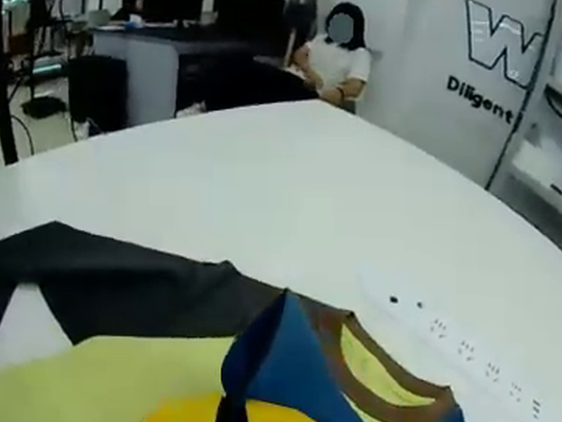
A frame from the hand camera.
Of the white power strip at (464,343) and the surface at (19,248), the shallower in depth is the surface at (19,248).
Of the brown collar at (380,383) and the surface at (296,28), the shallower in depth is the brown collar at (380,383).
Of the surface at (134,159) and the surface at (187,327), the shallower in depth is the surface at (187,327).
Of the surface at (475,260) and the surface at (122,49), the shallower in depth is the surface at (475,260).
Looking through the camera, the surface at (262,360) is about 11 centimetres away.
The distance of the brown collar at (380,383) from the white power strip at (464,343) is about 14 centimetres.
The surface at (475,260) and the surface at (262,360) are 45 centimetres apart.
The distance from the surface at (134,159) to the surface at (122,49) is 204 centimetres.
